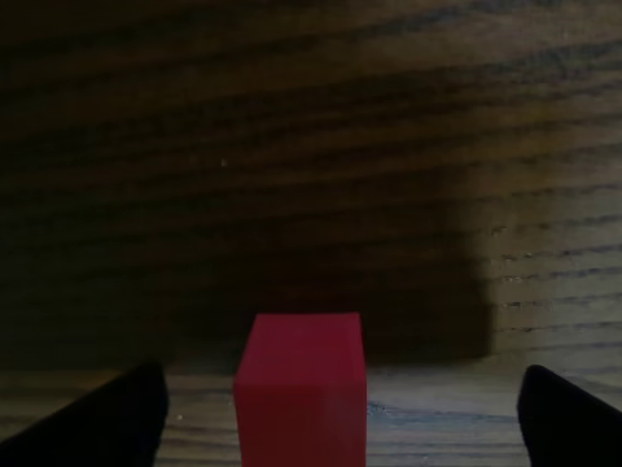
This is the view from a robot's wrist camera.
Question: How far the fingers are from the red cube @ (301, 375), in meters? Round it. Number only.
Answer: 0.02

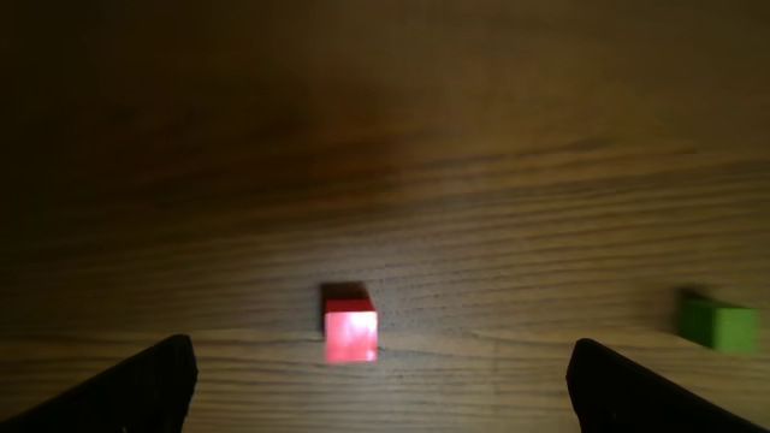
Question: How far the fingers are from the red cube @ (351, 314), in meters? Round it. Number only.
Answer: 0.11

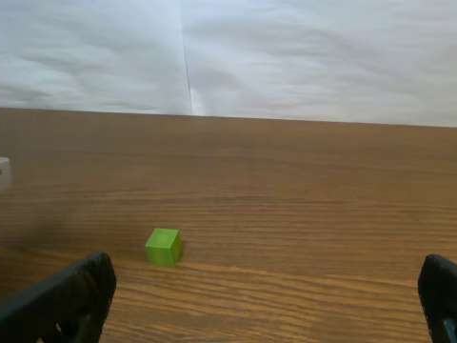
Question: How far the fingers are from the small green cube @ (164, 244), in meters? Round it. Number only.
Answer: 0.24

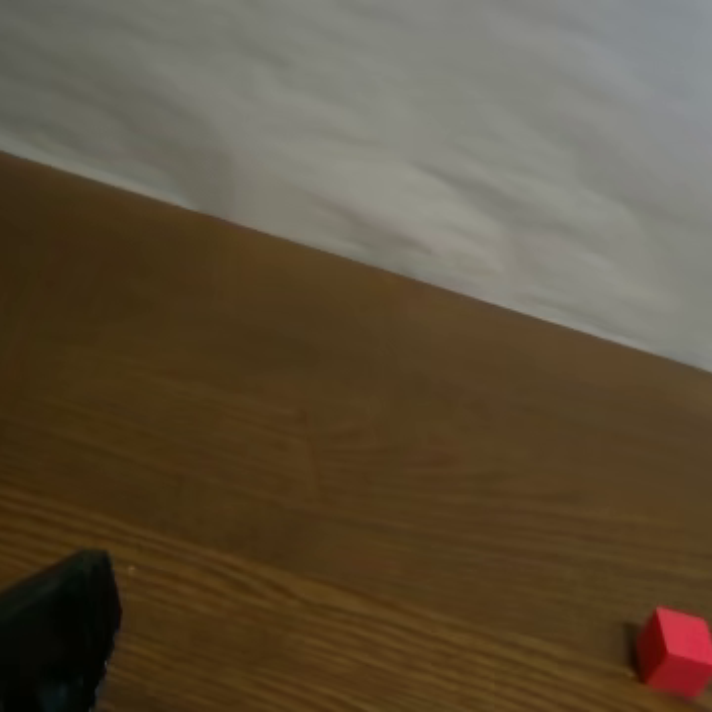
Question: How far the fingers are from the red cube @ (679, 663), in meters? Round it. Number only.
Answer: 0.26

